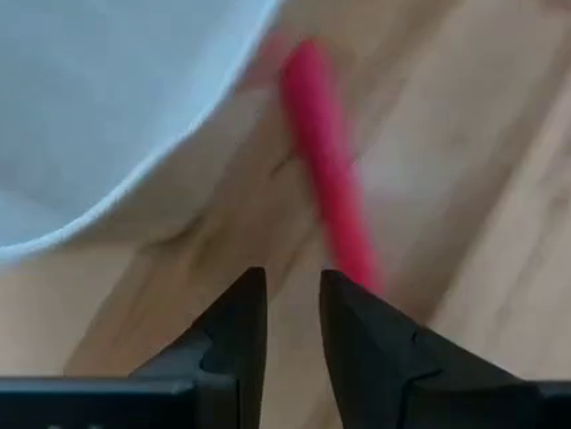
[request] Which one is farther, camera-wise: the spot at pixel x=347, y=383 or the spot at pixel x=473, y=136?
[reply] spot at pixel x=473, y=136
[request] what depth is the spot at pixel x=198, y=43 at
(Unit: centimetres)
[reply] 14.8
[request] I need to know which of the spot at pixel x=382, y=308 and the spot at pixel x=153, y=58 is farther from the camera.
[reply] spot at pixel x=153, y=58
[request] What's the depth of the spot at pixel x=27, y=139 in this frame? (Unit: centimetres)
[reply] 14.2
